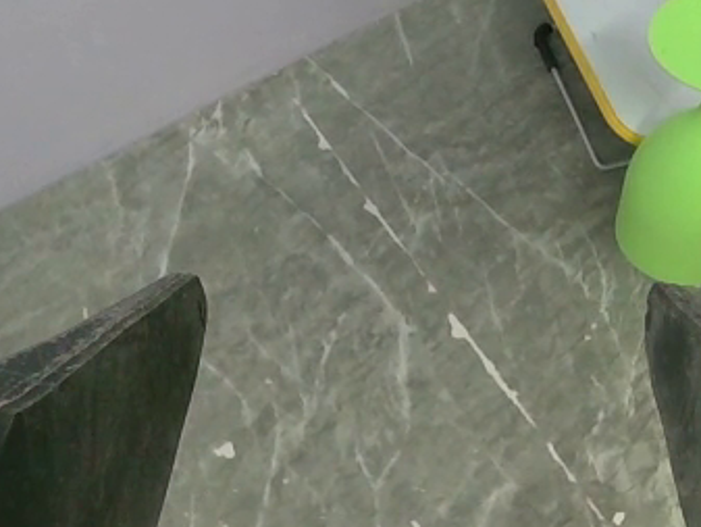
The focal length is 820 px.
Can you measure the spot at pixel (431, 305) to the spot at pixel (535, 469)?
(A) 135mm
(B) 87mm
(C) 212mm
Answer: (A) 135mm
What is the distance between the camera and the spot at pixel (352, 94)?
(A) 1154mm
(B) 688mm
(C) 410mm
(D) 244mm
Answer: (B) 688mm
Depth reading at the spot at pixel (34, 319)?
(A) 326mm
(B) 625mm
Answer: (B) 625mm
